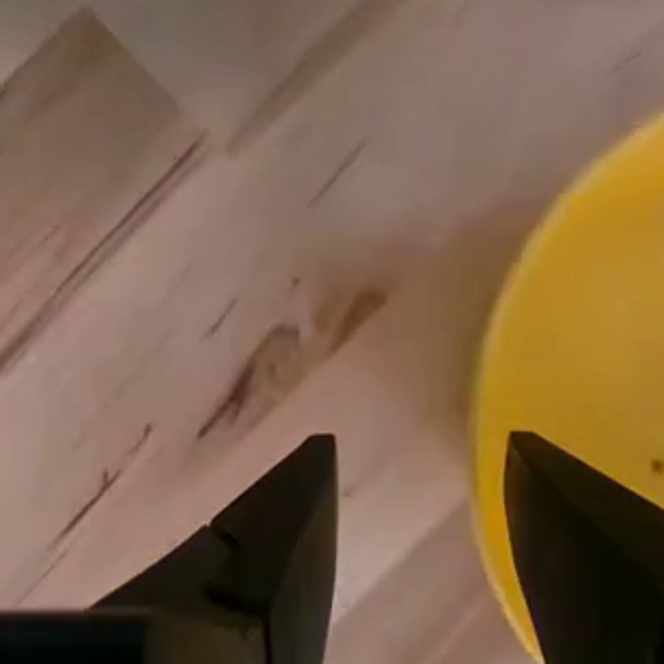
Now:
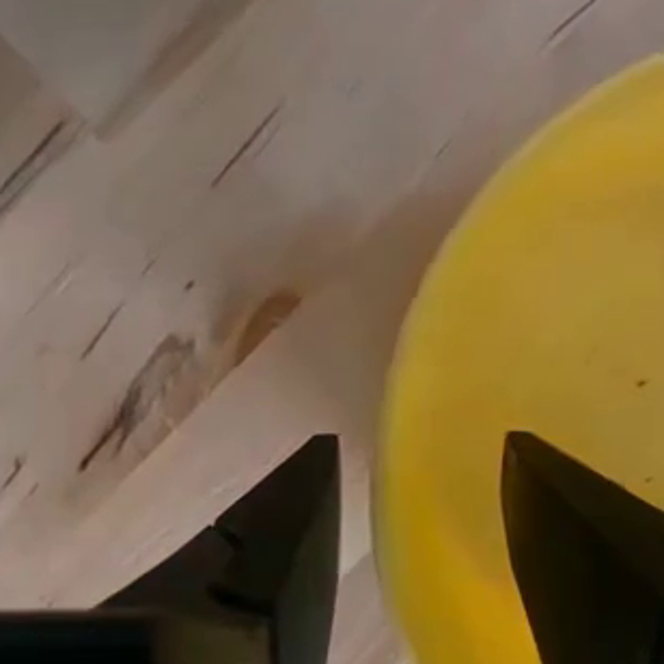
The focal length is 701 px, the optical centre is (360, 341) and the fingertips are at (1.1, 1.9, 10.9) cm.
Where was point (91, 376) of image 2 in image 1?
[210, 356]
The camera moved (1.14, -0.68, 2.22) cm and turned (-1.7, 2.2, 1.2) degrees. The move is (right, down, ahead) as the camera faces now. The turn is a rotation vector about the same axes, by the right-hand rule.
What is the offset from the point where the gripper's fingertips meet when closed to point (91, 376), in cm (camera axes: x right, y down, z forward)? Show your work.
Match in image 1: (210, 356)
Lens distortion: small
Without the rotation = (210, 356) rotated by (1.7, -2.2, -1.2) degrees = (182, 339)
Disparity in x = 182 - 91 = 91 px
Pixels from centre = 182 - 360 = -178 px
Depth = (focal length * move right - pixels from centre * move ahead) / disparity = (701 * 1.14 - (-178) * 2.22) / 91 = (799.14 - (-395.16)) / 91 = 1194.3 / 91 = 13.1 cm
Right of the camera = (x - centre x) * depth / focal length = (91 - 360) * 13.1 / 701 = -5.0 cm
Down from the camera = (y - centre y) * depth / focal length = (376 - 341) * 13.1 / 701 = 0.7 cm
Offset = (right, down, depth) - fingertips = (-5.0, 0.7, 13.1) - (1.1, 1.9, 10.9) = (-6.1, -1.2, 2.2) cm
Would the fingertips close on that exact spot? no
